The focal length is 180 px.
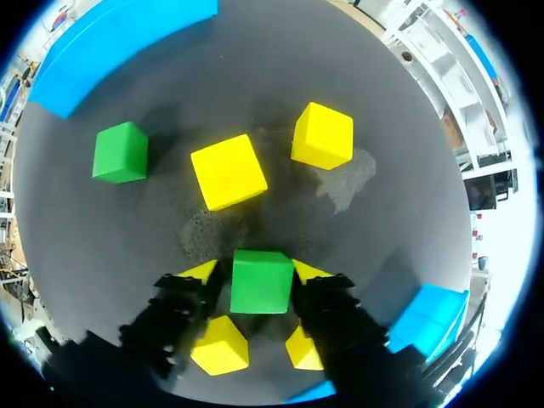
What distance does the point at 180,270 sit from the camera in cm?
10.1

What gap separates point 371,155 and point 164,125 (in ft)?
0.511

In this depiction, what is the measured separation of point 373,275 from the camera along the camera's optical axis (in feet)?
0.366

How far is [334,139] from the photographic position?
8.8cm

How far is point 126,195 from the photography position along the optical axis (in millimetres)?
101

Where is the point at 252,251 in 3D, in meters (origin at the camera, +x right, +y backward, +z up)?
(-0.005, -0.104, -0.031)

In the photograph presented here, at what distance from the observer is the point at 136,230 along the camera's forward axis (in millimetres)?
100

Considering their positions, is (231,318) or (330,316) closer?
(330,316)

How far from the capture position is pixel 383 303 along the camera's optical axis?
11.1 centimetres

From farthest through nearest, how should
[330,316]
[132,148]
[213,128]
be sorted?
[213,128]
[132,148]
[330,316]

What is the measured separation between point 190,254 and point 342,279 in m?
0.088

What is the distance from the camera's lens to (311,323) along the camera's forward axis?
0.198 feet

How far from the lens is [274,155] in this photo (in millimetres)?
112

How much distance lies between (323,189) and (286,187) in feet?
0.083

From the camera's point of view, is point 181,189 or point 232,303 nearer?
point 232,303

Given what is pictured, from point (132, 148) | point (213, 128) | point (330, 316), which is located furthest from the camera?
point (213, 128)

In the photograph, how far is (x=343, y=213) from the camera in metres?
0.113

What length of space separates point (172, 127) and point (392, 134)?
182 mm

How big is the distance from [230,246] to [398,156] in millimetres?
155

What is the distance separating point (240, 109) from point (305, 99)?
0.161ft

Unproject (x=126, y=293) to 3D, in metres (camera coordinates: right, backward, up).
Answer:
(-0.104, -0.094, -0.073)

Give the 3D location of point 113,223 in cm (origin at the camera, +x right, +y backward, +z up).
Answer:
(-10.9, -9.8, -1.8)

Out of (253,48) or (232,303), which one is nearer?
(232,303)
